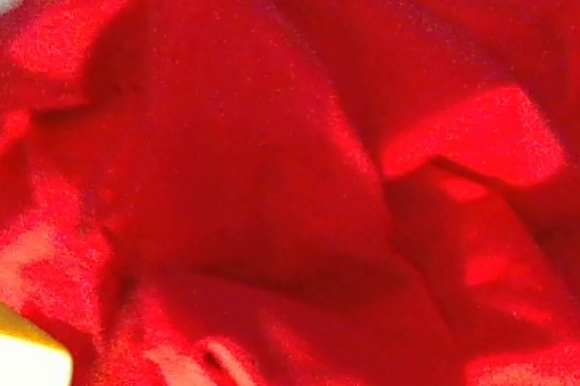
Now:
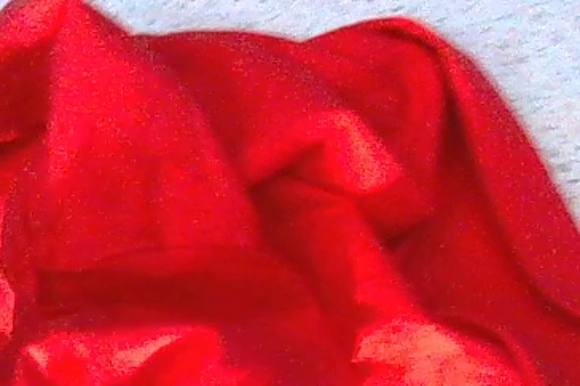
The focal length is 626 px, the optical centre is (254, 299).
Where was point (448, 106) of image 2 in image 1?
out of view
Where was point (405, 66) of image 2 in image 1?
[568, 17]
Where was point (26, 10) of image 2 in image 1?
out of view
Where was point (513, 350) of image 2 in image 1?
out of view
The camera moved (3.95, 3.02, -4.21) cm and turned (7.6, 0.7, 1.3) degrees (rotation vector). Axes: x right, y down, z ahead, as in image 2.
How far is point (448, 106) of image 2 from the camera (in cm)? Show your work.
In image 1: out of view, so can't triangulate
Depth ≈ 26.9 cm
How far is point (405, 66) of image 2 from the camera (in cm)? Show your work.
In image 1: (568, 17)
Lens distortion: small
Without the rotation = (568, 17) rotated by (-7.6, -0.7, -1.3) degrees = (538, 107)
Shift in x = 538 - 405 = 133 px
Pixels from centre = 538 - 254 = 284 px
Depth = (focal length * move right - pixels from centre * move ahead) / shift = (626 * 3.95 - 284 * (-4.21)) / 133 = (2472.7 - (-1195.64)) / 133 = 3668.34 / 133 = 27.6 cm
